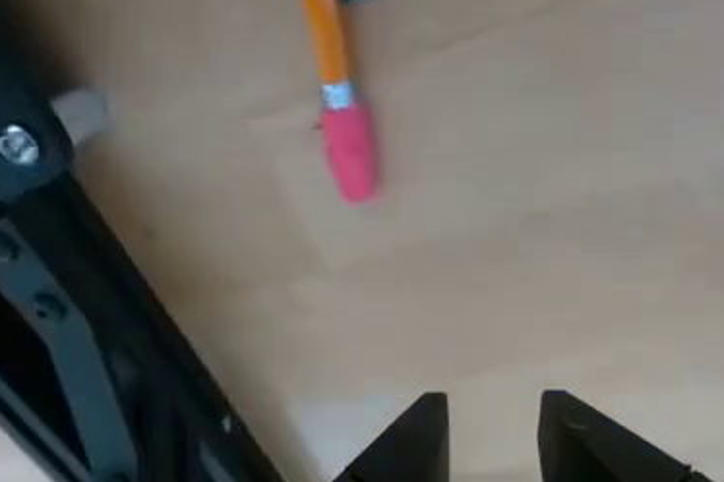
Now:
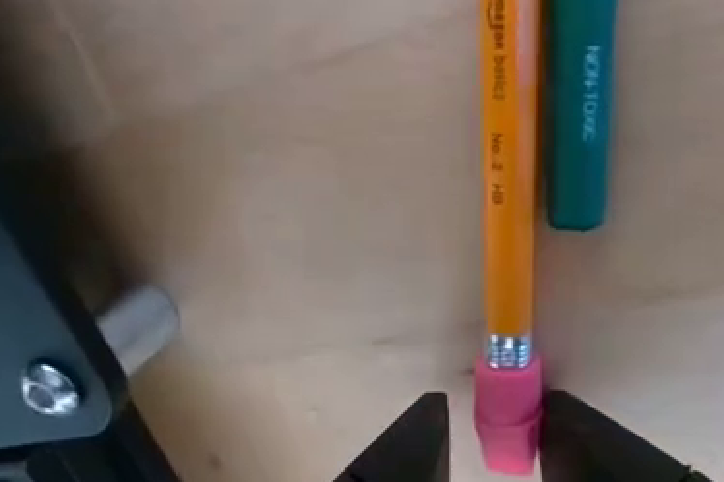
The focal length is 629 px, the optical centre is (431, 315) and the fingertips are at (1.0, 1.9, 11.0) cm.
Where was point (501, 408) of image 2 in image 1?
[337, 142]
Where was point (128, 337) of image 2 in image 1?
[72, 116]
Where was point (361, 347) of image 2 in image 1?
[241, 119]
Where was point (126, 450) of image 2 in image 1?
[77, 214]
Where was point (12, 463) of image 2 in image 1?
out of view
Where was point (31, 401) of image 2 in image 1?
[4, 151]
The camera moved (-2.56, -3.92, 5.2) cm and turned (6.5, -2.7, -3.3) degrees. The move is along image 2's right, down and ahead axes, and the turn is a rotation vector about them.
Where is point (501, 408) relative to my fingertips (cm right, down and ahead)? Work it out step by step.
In image 1: (337, 142)
Lens distortion: small
Without the rotation = (337, 142) rotated by (-6.5, 2.7, 3.3) degrees = (377, 213)
Shift in y = 213 − 408 = -195 px
Pixels from centre = 213 − 315 = -102 px
Depth = (focal length × move down − pixels from centre × move ahead) / shift = (629 × (-3.92) − (-102) × 5.2) / (-195) = (-2465.68 − (-530.4)) / (-195) = -1935.28 / (-195) = 9.9 cm
Right of the camera = (x − centre x) × depth / focal length = (501 − 431) × 9.9 / 629 = 1.1 cm
Down from the camera = (y − centre y) × depth / focal length = (408 − 315) × 9.9 / 629 = 1.5 cm
Offset = (right, down, depth) − fingertips = (1.1, 1.5, 9.9) − (1.0, 1.9, 11.0) = (0.1, -0.4, -1.1) cm
Would the fingertips close on that exact spot? yes
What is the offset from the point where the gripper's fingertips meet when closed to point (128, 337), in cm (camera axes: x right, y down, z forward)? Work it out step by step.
In image 1: (72, 116)
Lens distortion: small
Without the rotation = (72, 116) rotated by (-6.5, 2.7, 3.3) degrees = (129, 178)
Shift in y = 178 − 337 = -159 px
Pixels from centre = 178 − 315 = -137 px
Depth = (focal length × move down − pixels from centre × move ahead) / shift = (629 × (-3.92) − (-137) × 5.2) / (-159) = (-2465.68 − (-712.4)) / (-159) = -1753.28 / (-159) = 11.0 cm
Right of the camera = (x − centre x) × depth / focal length = (128 − 431) × 11.0 / 629 = -5.3 cm
Down from the camera = (y − centre y) × depth / focal length = (337 − 315) × 11.0 / 629 = 0.4 cm
Offset = (right, down, depth) − fingertips = (-5.3, 0.4, 11.0) − (1.0, 1.9, 11.0) = (-6.3, -1.5, 0.0) cm
Would the fingertips close on that exact spot? no
